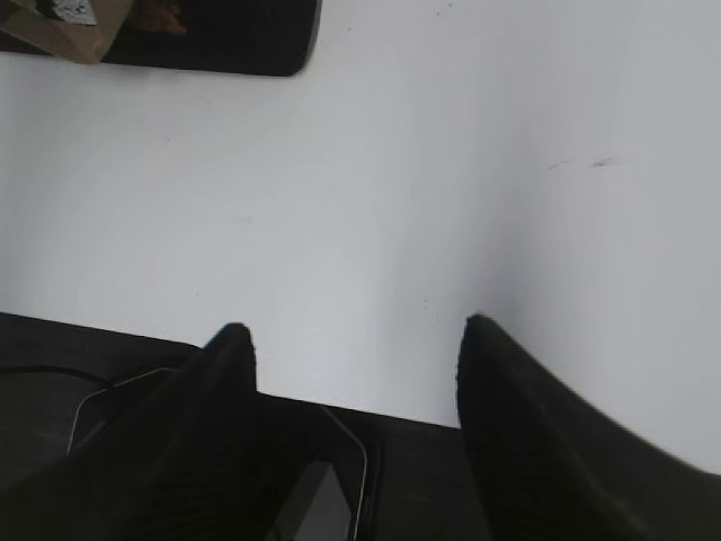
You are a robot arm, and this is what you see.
| the point at (292, 125) depth estimate | 0.38 m |
| distance between the point at (60, 365) and the point at (292, 125) | 1.06 m |
| nearer the camera, the point at (641, 277) or the point at (101, 488) | The point at (101, 488) |
| the point at (60, 365)/the point at (506, 103) closer to camera | The point at (506, 103) |
| point-to-point distance the point at (641, 277)–the point at (101, 488) | 0.35 m |
| the point at (357, 107) distance from lens | 0.38 m |
